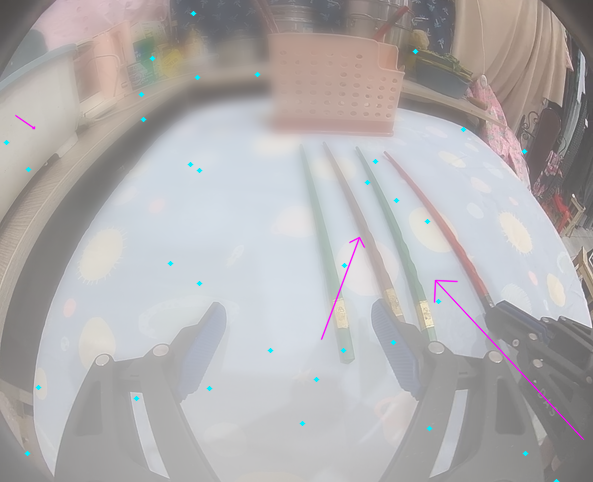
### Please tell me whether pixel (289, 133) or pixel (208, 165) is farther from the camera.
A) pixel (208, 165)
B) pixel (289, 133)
B

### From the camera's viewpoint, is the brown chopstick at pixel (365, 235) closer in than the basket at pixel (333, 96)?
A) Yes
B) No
A

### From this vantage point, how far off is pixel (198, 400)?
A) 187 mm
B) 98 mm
B

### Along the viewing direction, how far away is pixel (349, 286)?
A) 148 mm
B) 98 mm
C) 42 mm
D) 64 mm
A

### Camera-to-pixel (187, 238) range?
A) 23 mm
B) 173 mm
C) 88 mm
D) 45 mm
B

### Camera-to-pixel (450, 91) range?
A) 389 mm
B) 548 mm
B

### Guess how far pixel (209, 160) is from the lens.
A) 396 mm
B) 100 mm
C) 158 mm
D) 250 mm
D

